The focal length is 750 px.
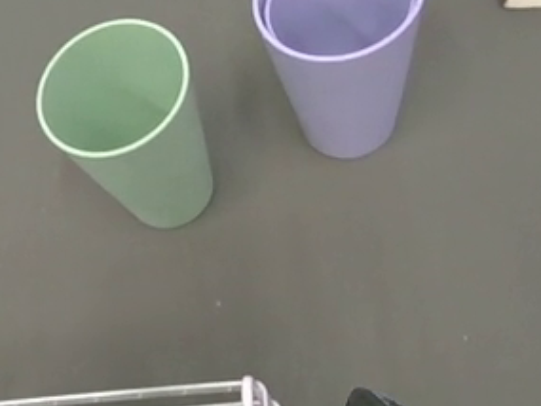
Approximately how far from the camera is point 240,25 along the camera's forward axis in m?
0.575

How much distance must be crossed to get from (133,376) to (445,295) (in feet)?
0.652

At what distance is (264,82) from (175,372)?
0.217m

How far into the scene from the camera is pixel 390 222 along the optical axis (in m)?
0.490

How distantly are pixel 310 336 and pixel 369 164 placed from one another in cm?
12.2

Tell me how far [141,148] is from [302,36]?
13.6cm

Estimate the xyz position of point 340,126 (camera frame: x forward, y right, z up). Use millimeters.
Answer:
(468, 40, 45)

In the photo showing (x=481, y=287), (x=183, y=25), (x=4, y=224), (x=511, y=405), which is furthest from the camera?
(x=183, y=25)

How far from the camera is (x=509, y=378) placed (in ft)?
1.439

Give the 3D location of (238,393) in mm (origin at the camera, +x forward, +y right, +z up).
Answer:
(456, -20, -118)

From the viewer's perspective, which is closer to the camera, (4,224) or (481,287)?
(481,287)

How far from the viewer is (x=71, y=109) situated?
1.443ft

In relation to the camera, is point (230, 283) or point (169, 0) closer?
point (230, 283)

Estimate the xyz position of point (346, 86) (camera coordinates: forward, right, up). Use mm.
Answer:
(420, 39, 61)

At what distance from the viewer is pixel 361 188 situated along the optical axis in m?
0.503

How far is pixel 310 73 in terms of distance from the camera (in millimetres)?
411

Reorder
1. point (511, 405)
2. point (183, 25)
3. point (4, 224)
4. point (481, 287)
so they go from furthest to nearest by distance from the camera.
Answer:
1. point (183, 25)
2. point (4, 224)
3. point (481, 287)
4. point (511, 405)

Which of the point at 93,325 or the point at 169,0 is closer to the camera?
the point at 93,325

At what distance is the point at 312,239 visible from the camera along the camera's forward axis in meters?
0.492

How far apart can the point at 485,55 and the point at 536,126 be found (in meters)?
0.061

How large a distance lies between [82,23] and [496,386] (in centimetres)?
40.7

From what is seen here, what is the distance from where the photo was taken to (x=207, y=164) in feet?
1.599

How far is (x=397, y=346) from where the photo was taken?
45.5 centimetres
